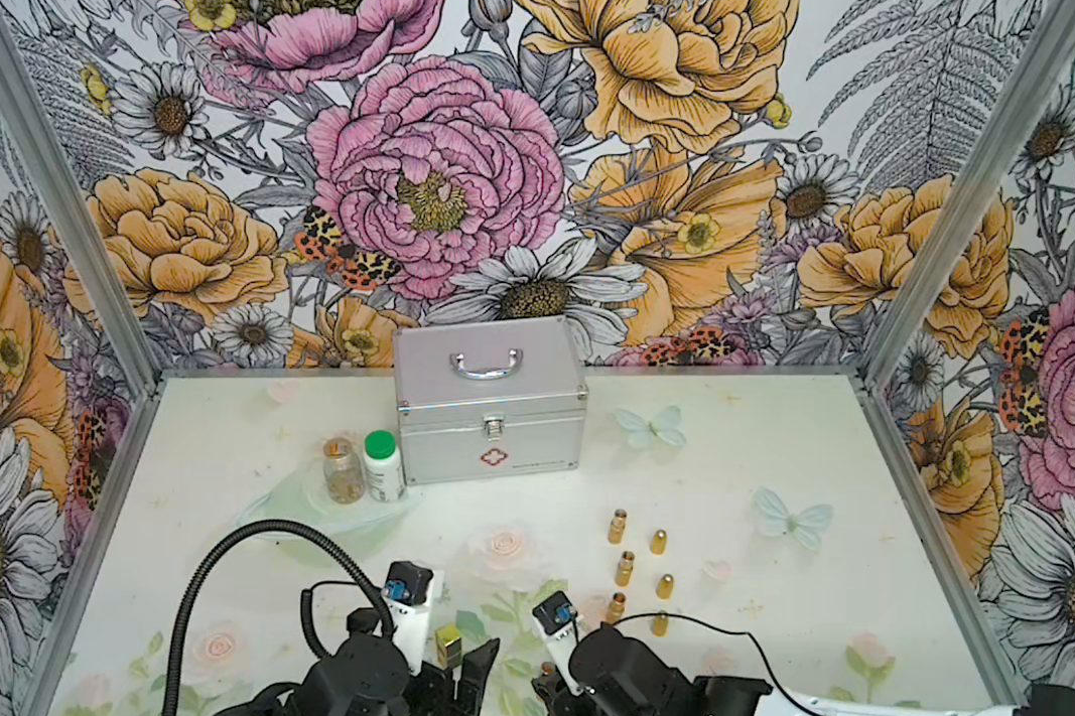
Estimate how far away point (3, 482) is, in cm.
91.3
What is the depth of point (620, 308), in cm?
118.5
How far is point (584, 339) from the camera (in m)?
1.242
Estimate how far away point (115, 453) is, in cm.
119.9
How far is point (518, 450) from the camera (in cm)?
106.9
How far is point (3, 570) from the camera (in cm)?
91.0
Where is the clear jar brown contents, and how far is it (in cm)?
(344, 476), 105.5 cm
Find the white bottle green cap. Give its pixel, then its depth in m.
(382, 448), 1.017 m
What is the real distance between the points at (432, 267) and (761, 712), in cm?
76.4
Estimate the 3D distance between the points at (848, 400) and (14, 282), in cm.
119.7
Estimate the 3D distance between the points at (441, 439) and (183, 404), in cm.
45.6
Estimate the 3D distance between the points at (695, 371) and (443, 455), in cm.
49.3
